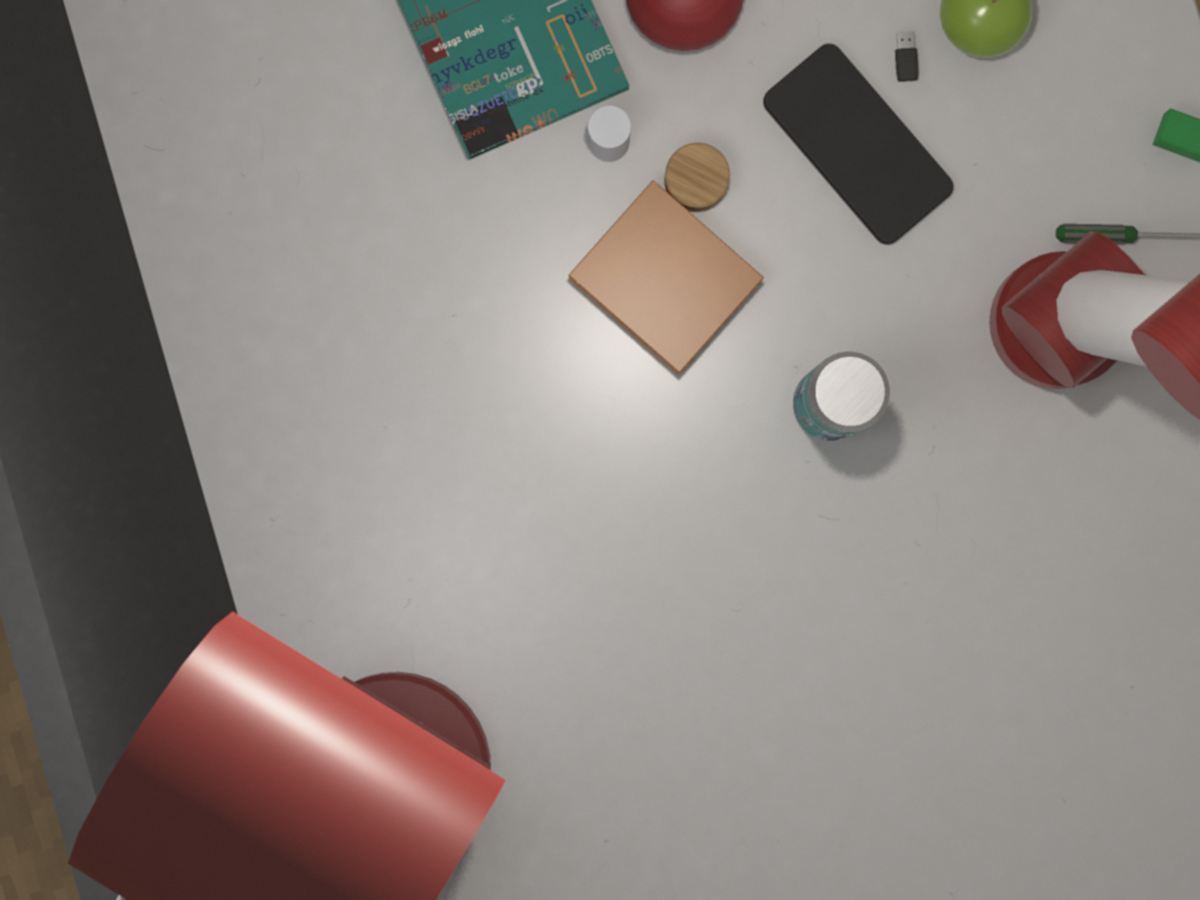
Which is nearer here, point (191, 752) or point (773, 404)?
point (191, 752)

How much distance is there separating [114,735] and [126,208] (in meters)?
0.587

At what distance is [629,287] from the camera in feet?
5.251

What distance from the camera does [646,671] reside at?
5.307ft

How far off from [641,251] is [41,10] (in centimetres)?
43.8

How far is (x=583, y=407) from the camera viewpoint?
5.332 feet

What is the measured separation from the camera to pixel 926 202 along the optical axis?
5.325ft

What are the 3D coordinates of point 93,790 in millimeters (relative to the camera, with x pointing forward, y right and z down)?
(1073, -238, 160)

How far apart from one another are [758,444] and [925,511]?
0.419 feet

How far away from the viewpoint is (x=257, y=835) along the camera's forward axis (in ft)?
2.419

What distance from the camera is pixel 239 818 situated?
738 millimetres

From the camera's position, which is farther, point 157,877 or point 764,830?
point 764,830

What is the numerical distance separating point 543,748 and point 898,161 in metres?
0.486

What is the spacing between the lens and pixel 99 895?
107.1 centimetres

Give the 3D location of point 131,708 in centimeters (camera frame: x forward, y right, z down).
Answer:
(120.0, -24.6, 13.6)

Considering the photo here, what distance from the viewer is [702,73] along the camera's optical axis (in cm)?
163.5
